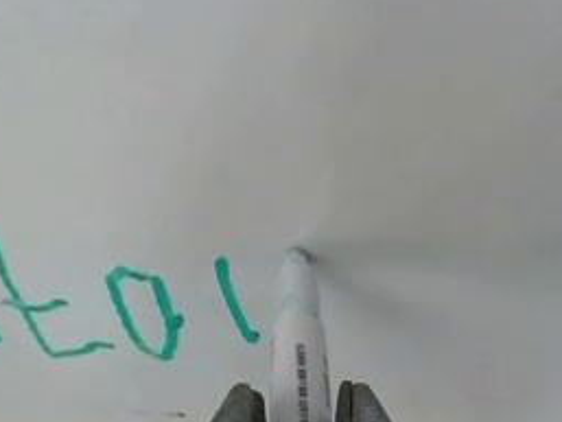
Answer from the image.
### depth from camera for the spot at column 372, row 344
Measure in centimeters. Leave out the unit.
21.4

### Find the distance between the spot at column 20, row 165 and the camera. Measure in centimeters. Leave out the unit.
20.7

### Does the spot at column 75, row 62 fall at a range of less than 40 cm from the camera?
yes

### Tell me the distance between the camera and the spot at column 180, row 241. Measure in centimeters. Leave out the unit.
20.9

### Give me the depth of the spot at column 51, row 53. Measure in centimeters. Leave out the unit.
18.7

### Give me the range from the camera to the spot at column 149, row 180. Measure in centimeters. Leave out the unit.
20.1

